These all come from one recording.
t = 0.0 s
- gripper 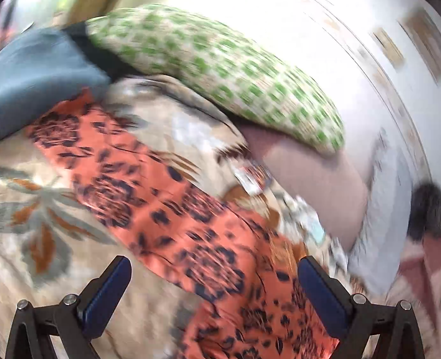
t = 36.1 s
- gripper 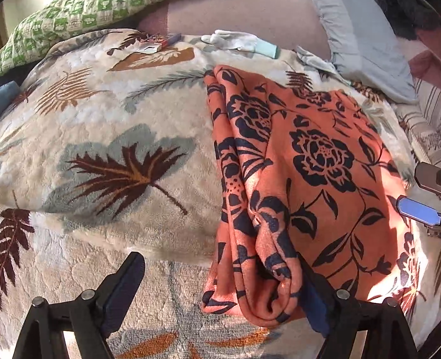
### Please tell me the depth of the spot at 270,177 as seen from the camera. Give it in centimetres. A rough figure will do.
approx. 11 cm

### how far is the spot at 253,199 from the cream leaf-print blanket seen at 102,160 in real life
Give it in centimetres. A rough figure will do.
approx. 15 cm

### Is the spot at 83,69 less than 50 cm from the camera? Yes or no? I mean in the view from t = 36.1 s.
yes

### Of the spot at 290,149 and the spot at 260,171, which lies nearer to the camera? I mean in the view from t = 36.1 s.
the spot at 260,171

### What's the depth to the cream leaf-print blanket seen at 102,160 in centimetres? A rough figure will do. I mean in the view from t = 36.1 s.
approx. 17 cm

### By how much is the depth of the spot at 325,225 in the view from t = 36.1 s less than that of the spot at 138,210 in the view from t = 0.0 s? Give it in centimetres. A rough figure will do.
10 cm

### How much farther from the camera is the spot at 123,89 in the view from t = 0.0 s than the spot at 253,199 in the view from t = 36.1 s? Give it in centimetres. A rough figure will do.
21 cm

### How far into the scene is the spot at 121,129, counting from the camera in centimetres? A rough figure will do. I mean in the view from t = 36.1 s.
approx. 20 cm

